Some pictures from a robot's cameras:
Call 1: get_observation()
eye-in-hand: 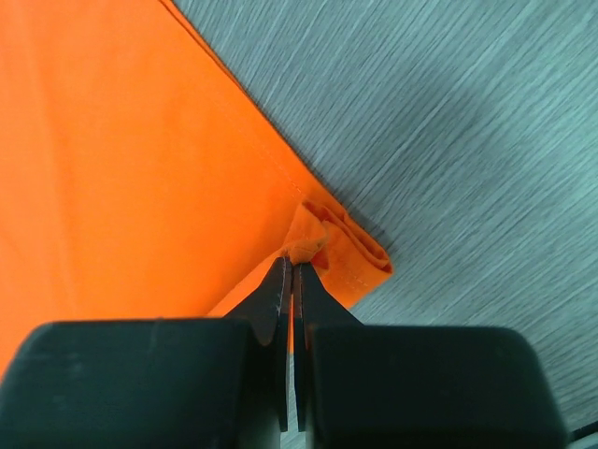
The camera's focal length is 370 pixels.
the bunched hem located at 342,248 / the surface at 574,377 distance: 12.2 centimetres
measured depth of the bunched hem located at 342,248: 18.3 centimetres
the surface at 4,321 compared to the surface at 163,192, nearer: the surface at 163,192
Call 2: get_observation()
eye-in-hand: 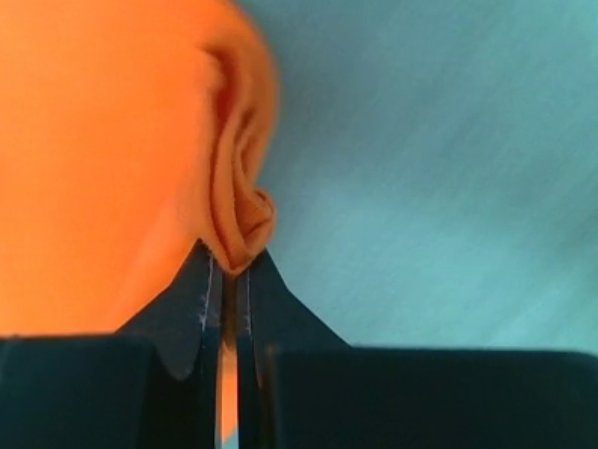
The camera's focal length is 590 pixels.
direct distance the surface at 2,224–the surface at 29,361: 24.6 centimetres
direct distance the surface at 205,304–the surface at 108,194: 14.4 centimetres
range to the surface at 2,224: 25.1 centimetres
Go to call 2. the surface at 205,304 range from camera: 9.8 centimetres
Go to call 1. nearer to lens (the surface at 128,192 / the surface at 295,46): the surface at 295,46
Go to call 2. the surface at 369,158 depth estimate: 20.6 centimetres
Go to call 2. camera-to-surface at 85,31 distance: 20.0 centimetres
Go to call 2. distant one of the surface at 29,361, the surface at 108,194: the surface at 108,194
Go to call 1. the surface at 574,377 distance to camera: 16.8 centimetres
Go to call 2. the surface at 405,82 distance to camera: 19.0 centimetres
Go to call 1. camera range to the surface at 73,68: 23.6 centimetres
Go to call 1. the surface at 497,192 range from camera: 15.8 centimetres
